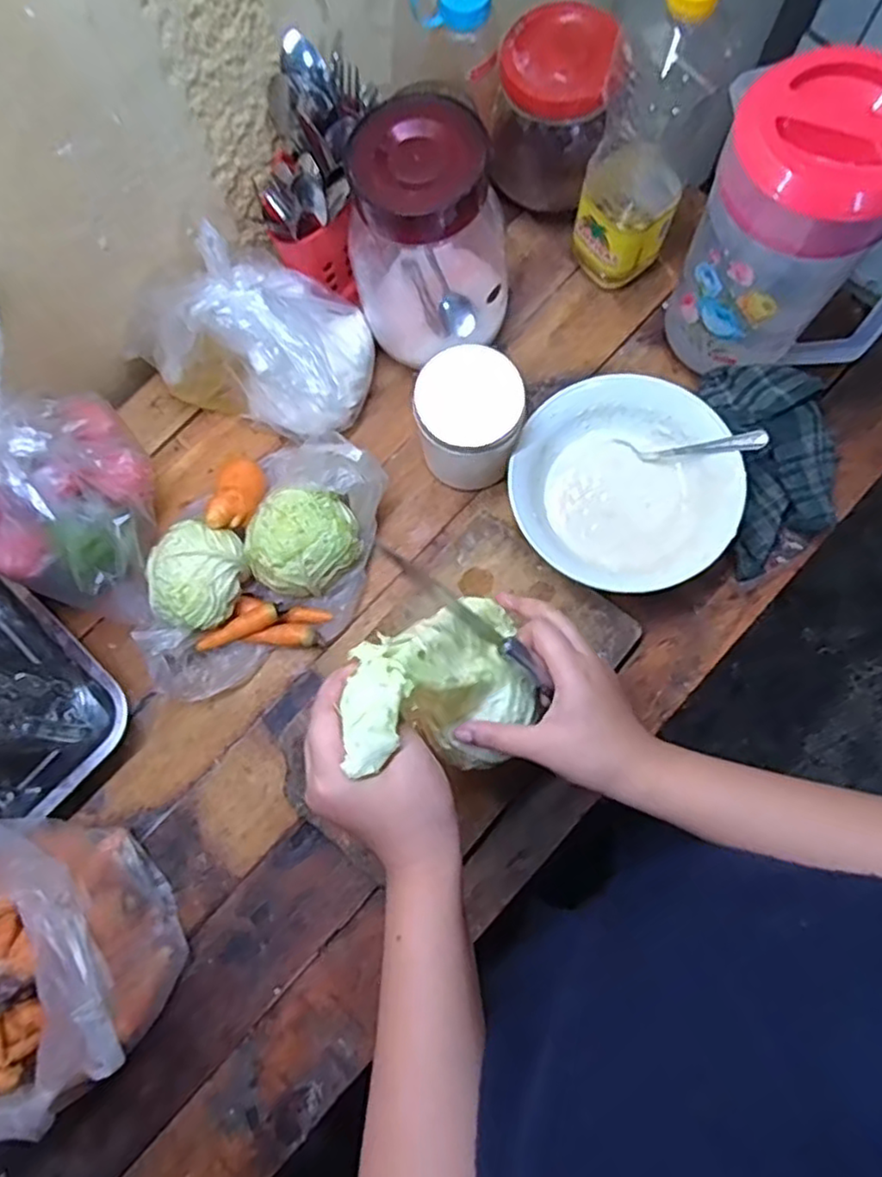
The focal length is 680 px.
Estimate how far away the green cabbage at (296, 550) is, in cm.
59.1
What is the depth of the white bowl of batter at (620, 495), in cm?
58.7
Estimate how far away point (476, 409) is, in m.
0.552
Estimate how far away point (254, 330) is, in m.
0.528
